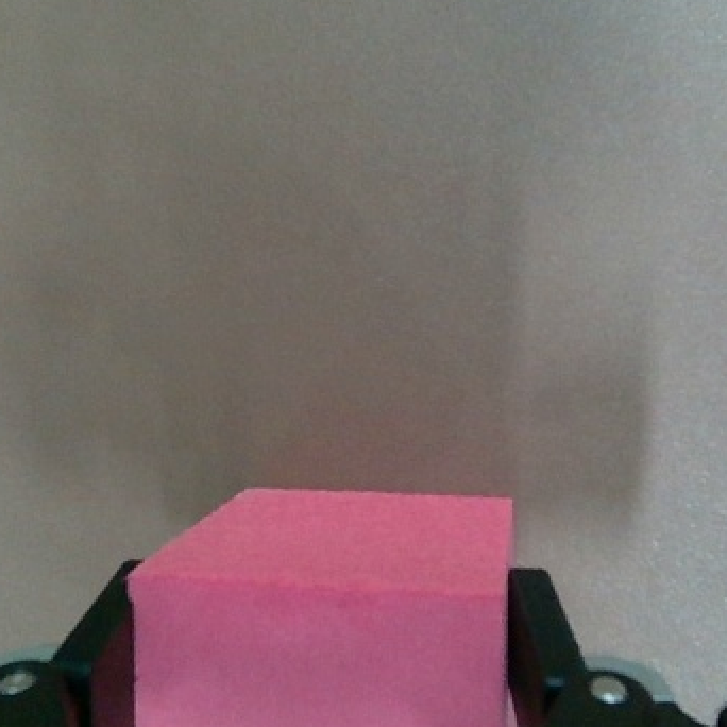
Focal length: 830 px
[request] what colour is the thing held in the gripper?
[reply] The held object is pink.
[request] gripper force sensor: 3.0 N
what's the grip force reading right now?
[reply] 3.0 N
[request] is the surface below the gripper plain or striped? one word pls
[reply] Plain
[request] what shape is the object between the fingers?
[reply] a box-shaped block
